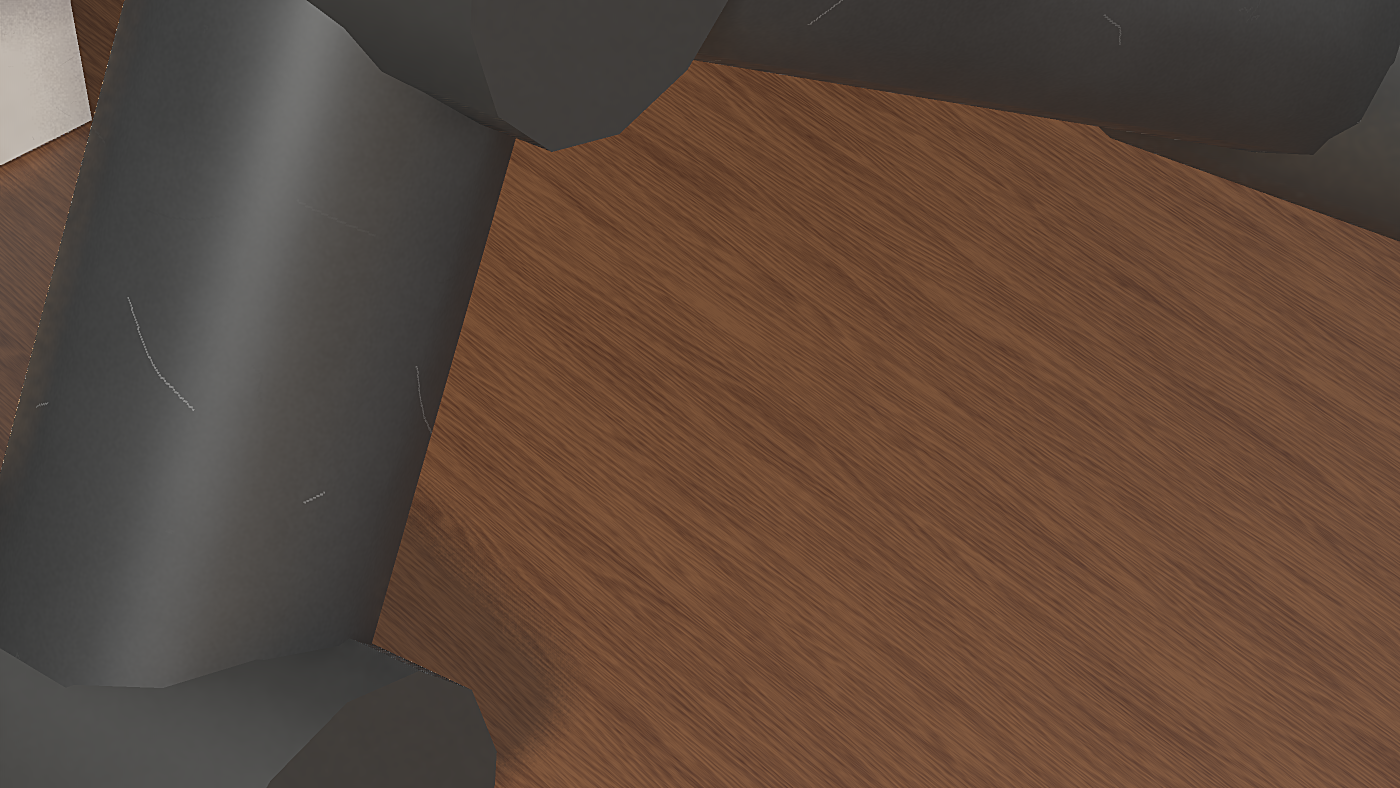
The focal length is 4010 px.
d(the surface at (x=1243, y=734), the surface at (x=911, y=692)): 18cm
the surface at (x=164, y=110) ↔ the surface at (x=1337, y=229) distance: 190cm
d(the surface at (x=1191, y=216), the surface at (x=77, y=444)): 189cm
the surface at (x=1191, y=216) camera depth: 241cm
